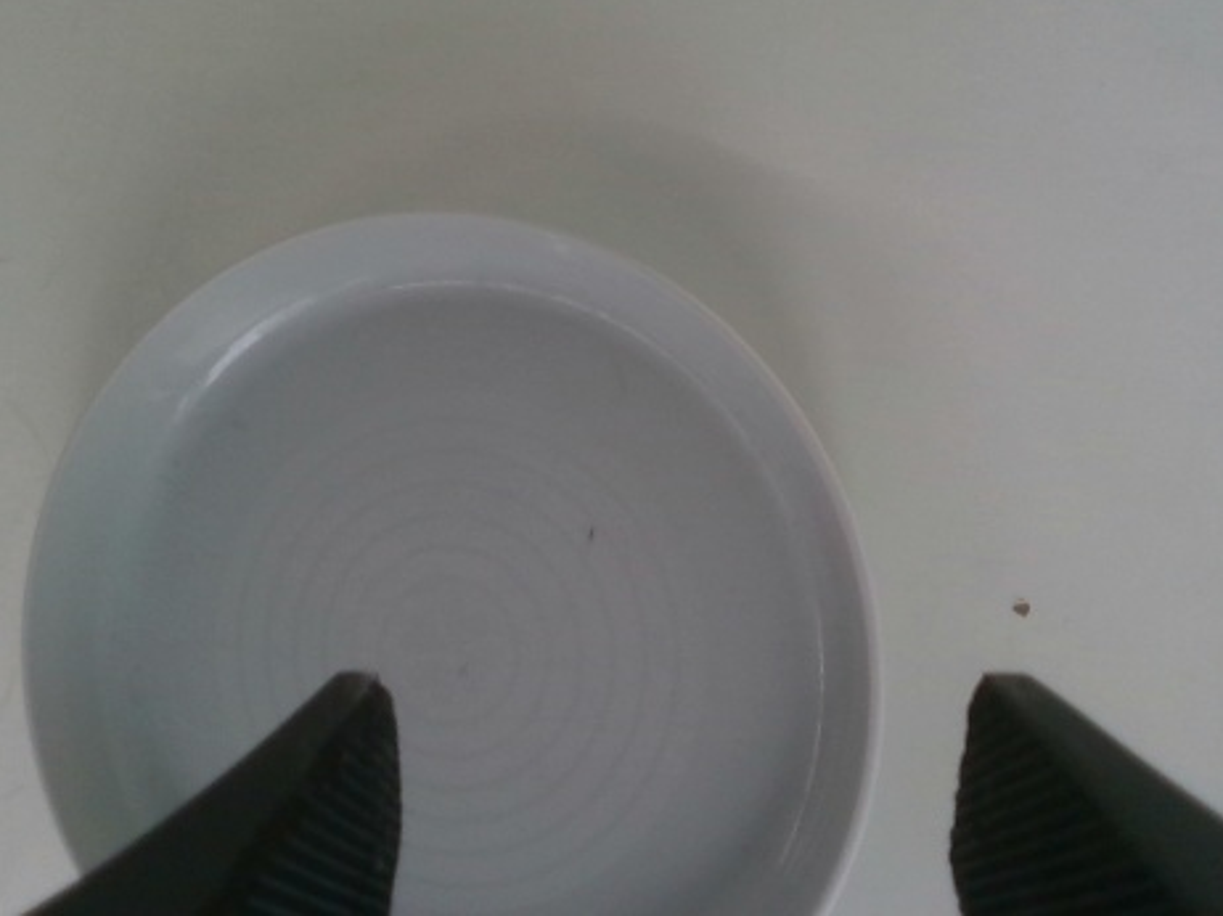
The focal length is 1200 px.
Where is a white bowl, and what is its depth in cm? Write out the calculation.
Pixel: (446, 469)
Edge pixels: (33, 565), (859, 565)
Apparent size = 859 - 33 = 826 px
True size ≈ 16.7 cm
Distance = focal length * true size / apparent size = 1200 * 16.7 / 826 = 24.3 cm
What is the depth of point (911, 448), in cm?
24.7
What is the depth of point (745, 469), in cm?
23.8
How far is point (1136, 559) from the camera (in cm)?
23.6
